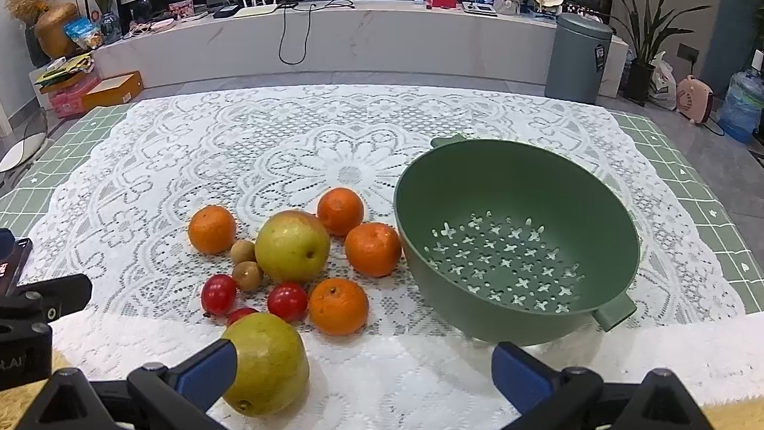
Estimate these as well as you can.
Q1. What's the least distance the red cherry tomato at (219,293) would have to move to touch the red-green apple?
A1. Approx. 25 mm

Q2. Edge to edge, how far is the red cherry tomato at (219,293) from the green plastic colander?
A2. Approx. 135 mm

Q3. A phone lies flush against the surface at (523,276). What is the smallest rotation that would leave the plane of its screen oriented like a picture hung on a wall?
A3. Approx. 89 deg

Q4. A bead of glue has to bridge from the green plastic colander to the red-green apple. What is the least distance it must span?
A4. Approx. 55 mm

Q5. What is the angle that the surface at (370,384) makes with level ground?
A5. Approx. 0 deg

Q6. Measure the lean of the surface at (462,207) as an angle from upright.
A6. Approx. 22 deg

